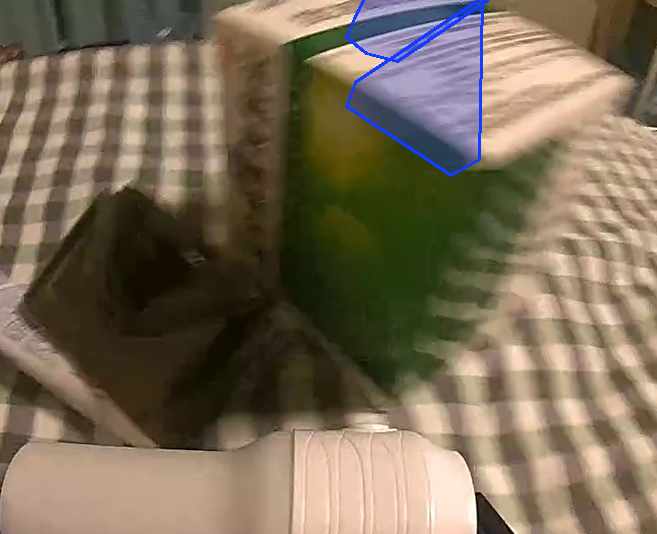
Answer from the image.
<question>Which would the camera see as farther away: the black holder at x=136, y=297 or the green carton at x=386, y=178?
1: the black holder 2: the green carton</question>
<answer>1: the black holder</answer>
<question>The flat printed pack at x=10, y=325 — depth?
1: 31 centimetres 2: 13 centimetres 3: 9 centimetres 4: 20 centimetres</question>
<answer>2: 13 centimetres</answer>
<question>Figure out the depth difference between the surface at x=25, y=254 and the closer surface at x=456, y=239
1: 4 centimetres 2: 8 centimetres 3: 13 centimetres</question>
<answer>2: 8 centimetres</answer>
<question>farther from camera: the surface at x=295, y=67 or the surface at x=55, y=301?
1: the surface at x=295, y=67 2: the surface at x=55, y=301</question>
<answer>2: the surface at x=55, y=301</answer>
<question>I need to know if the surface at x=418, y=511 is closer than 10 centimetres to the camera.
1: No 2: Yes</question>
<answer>2: Yes</answer>
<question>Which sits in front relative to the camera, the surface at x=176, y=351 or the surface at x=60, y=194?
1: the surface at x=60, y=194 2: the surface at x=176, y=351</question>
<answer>2: the surface at x=176, y=351</answer>
